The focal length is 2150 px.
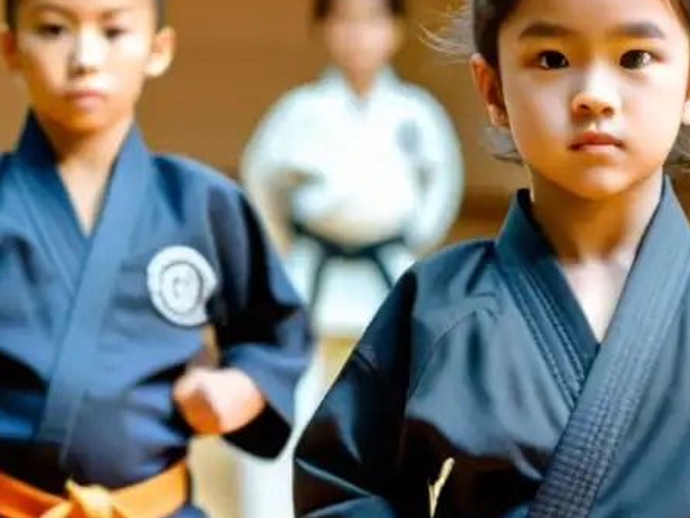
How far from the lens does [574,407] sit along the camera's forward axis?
1.84 metres

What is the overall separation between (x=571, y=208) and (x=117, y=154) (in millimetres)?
1103

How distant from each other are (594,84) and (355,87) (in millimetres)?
4807

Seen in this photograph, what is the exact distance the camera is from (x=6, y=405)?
2760mm

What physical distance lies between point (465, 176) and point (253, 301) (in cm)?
715

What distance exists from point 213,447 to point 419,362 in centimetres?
719

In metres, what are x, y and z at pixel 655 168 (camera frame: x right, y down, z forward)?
(0.28, -0.08, 1.94)

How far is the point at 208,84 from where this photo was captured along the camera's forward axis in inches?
413

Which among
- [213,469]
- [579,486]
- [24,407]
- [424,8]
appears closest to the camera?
[579,486]

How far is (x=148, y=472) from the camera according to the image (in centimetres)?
279

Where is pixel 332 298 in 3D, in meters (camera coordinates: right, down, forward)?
(-0.04, 0.12, 6.35)

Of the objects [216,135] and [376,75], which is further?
[216,135]

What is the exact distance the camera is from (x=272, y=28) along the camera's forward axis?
1041 centimetres

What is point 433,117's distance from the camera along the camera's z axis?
22.2ft

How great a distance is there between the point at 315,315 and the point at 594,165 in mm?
4474

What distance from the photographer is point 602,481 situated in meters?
1.81

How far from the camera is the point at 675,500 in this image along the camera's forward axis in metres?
1.80

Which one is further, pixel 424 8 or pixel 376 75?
pixel 424 8

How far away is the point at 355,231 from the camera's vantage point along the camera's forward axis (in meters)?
6.39

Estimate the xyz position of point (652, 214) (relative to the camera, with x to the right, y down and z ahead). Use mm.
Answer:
(282, -41, 1965)

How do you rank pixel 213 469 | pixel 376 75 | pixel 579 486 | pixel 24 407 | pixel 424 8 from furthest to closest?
1. pixel 424 8
2. pixel 213 469
3. pixel 376 75
4. pixel 24 407
5. pixel 579 486

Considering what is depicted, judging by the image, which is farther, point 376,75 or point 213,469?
point 213,469

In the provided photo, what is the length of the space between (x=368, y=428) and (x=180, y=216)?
1.00 m
